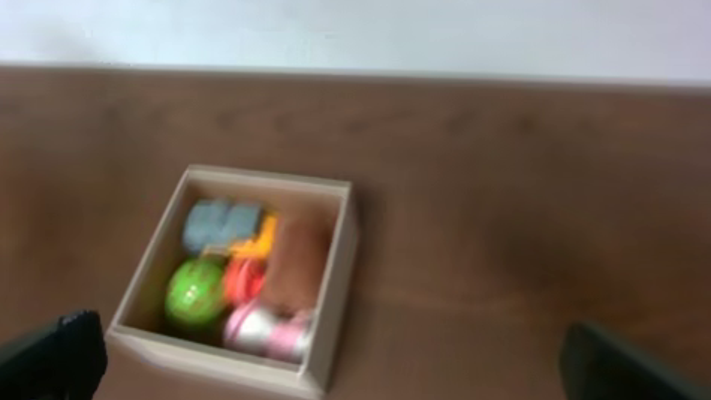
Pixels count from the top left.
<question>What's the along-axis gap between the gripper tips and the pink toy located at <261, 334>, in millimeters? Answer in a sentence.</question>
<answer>In the pointing direction, the distance still to close between the jaws and the pink toy located at <261, 334> is 296 mm.</answer>
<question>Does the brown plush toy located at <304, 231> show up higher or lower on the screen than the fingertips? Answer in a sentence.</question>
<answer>In the image, the brown plush toy located at <304, 231> appears higher than the fingertips.</answer>
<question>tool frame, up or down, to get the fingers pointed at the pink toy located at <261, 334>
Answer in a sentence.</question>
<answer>To aim directly at the pink toy located at <261, 334>, the end effector must shift, in its own frame, down.</answer>
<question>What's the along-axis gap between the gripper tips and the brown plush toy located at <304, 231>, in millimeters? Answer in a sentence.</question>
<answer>In the pointing direction, the distance still to close between the jaws and the brown plush toy located at <304, 231> is 349 mm.</answer>
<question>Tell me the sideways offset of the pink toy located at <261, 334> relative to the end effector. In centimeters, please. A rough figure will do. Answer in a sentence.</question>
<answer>Centering the tool tip on the pink toy located at <261, 334> calls for a sideways translation of 7 cm left.</answer>
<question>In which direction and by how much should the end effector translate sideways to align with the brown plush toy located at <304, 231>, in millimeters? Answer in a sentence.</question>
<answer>The side-to-side move that centers the gripper on the brown plush toy located at <304, 231> is 26 mm left.</answer>
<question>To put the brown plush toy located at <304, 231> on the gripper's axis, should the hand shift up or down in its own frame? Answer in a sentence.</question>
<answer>In gripper coordinates, the vertical direction toward the brown plush toy located at <304, 231> is down.</answer>
